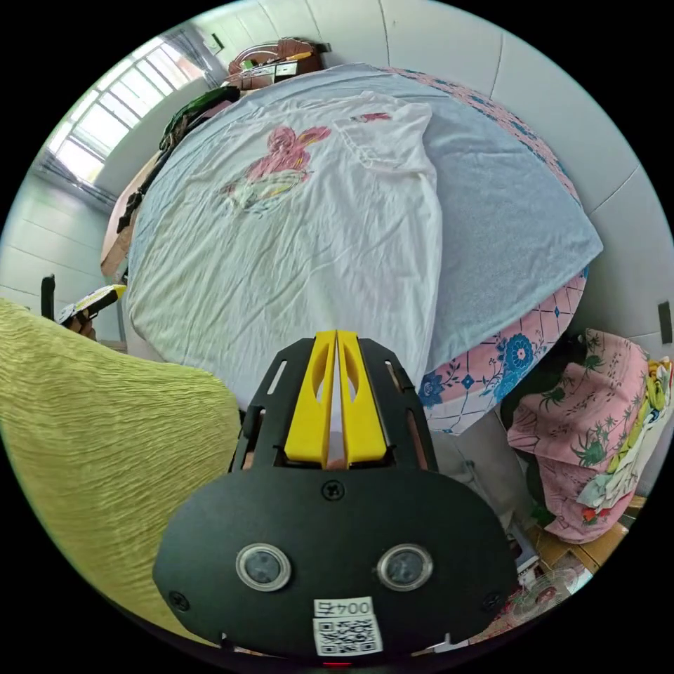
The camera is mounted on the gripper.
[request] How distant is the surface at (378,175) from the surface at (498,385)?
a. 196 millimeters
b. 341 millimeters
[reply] b
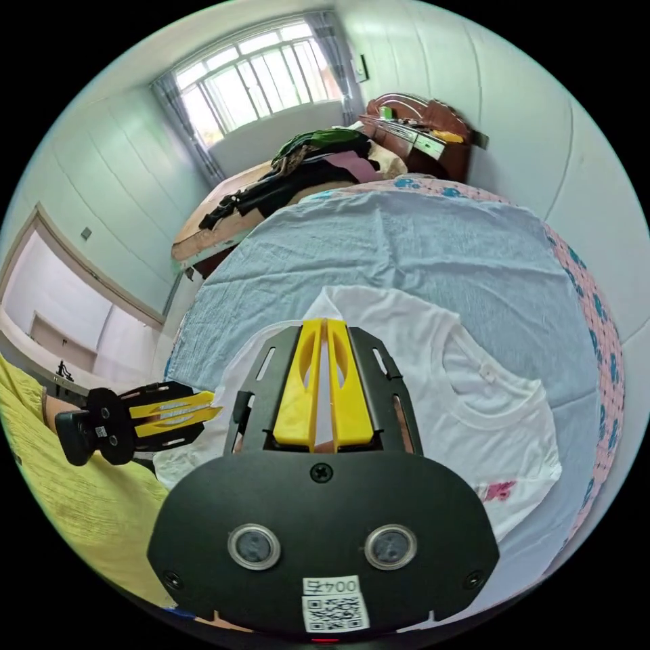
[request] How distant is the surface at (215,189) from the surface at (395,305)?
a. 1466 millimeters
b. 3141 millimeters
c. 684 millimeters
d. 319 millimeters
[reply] b
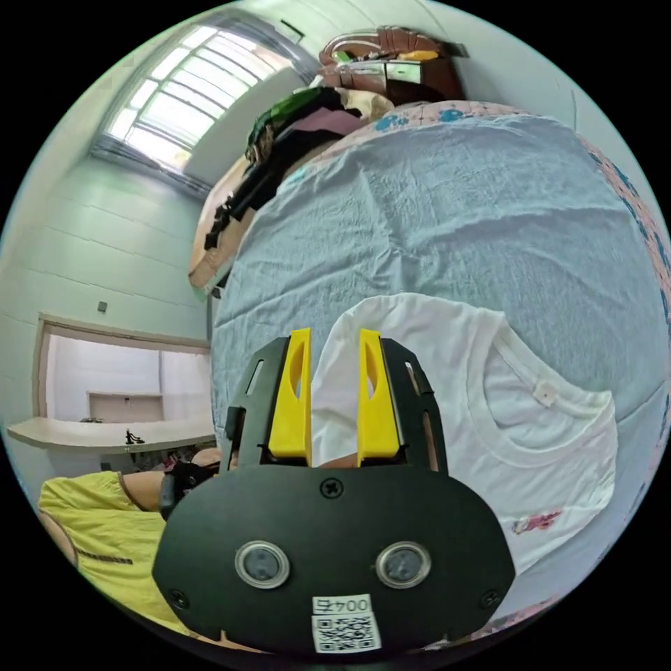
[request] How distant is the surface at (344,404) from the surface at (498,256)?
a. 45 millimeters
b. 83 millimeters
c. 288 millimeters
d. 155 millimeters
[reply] c
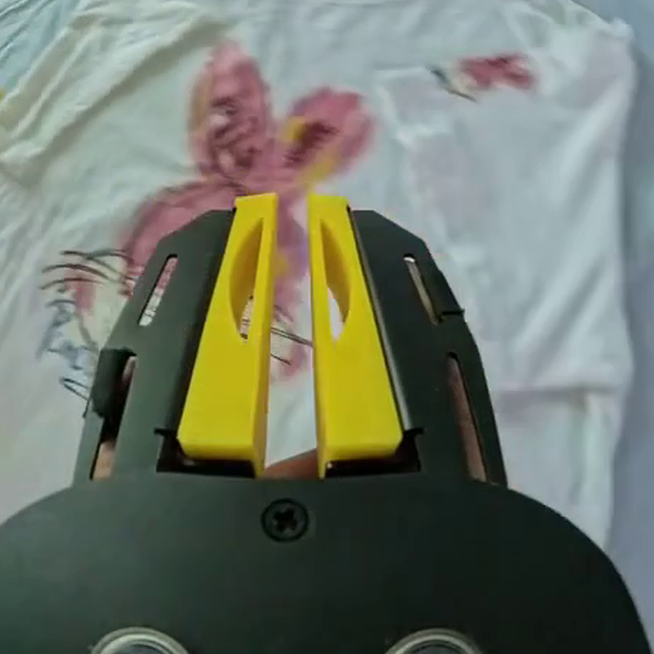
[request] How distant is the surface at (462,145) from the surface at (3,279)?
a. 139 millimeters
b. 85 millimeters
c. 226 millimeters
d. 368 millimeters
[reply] d
